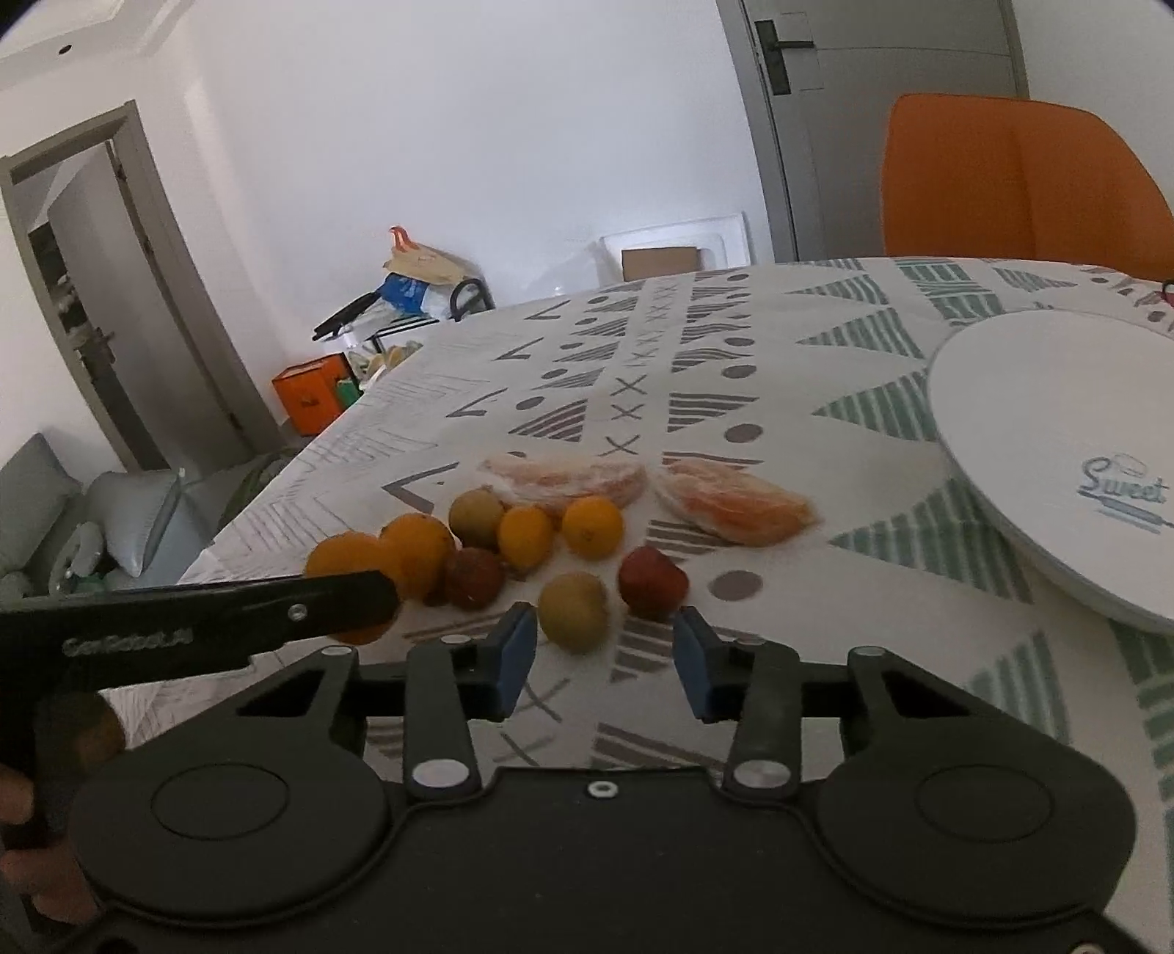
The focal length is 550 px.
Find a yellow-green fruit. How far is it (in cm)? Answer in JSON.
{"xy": [572, 604], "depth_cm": 18.2}
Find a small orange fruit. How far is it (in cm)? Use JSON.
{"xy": [593, 521], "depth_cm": 21.4}
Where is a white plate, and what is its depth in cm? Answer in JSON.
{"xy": [1049, 409], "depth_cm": 19.0}
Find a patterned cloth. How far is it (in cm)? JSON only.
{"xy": [789, 372], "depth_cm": 28.6}
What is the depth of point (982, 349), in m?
0.20
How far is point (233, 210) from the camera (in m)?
1.86
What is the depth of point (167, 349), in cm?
209.8
